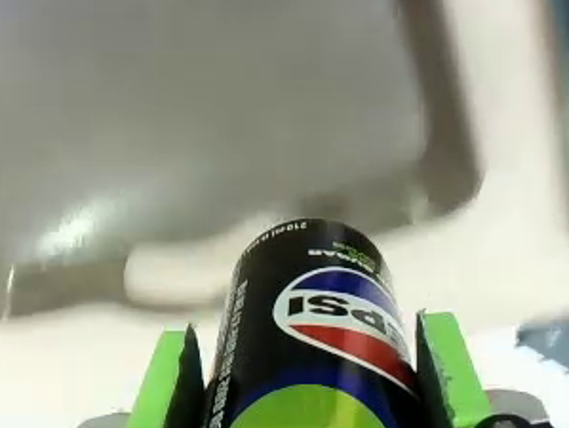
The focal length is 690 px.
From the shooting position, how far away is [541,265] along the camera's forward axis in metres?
0.367

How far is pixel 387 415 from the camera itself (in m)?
0.112

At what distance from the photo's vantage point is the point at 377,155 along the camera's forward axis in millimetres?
323

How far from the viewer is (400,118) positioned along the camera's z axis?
313 mm

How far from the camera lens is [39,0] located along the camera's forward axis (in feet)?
0.911

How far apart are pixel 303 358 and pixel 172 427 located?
0.086ft

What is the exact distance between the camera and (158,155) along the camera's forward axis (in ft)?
1.056

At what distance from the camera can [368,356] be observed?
0.411 feet

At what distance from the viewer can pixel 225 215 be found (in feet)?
1.122

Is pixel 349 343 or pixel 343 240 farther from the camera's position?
pixel 343 240

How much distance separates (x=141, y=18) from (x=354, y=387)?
0.216m

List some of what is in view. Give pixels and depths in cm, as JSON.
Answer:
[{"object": "can", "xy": [314, 322], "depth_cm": 13.2}]

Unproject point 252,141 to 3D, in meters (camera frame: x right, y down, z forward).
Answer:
(-0.015, -0.034, 0.319)

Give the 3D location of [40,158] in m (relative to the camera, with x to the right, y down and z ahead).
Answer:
(-0.120, -0.026, 0.323)

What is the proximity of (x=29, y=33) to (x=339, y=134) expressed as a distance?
0.492 ft

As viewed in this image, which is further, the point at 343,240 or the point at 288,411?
the point at 343,240

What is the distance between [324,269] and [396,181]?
18.5cm
